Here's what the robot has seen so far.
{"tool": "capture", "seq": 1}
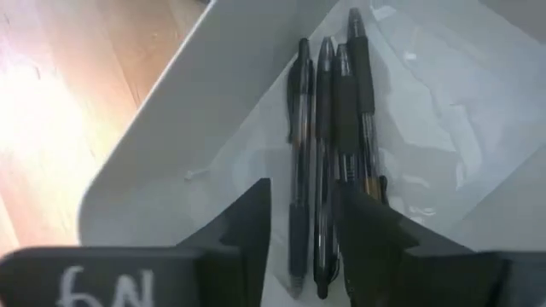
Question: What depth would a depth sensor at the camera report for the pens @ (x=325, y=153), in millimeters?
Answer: Approximately 148 mm.

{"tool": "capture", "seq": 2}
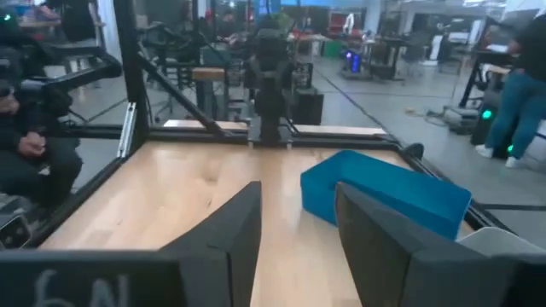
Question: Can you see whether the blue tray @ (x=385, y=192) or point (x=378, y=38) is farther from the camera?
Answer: The more distant is point (x=378, y=38).

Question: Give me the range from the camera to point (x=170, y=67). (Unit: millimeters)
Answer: Around 2077 mm.

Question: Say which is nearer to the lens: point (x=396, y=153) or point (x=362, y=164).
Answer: The nearer one is point (x=362, y=164).

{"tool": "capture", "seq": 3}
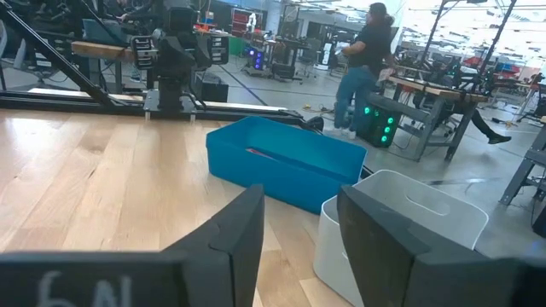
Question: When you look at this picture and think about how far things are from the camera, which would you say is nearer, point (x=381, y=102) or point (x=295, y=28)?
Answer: Point (x=381, y=102) is nearer the lens.

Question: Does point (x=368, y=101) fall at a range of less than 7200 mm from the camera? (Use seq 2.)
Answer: yes

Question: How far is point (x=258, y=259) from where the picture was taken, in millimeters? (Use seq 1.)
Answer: Close to 79 mm.

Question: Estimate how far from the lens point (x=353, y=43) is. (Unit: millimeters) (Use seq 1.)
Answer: About 144 mm from the camera.

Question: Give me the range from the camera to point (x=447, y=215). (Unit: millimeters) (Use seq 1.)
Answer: Its depth is about 144 mm.

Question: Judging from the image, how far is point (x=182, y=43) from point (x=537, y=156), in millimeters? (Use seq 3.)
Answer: Best guess: 3466 mm.

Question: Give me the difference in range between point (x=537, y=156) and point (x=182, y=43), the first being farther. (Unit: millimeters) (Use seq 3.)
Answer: by 2110 mm

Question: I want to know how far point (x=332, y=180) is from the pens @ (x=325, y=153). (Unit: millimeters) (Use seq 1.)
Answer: roughly 14 mm

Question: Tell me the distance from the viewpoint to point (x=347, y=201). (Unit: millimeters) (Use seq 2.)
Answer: It's 90 mm away.

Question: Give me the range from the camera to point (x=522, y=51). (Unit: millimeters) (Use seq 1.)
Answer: The depth is 134 mm.

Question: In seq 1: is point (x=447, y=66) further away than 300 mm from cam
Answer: no

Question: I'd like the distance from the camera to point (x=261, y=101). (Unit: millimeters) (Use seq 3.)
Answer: 3878 mm or so.

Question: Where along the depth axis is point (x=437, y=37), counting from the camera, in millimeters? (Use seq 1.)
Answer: Roughly 141 mm from the viewpoint.

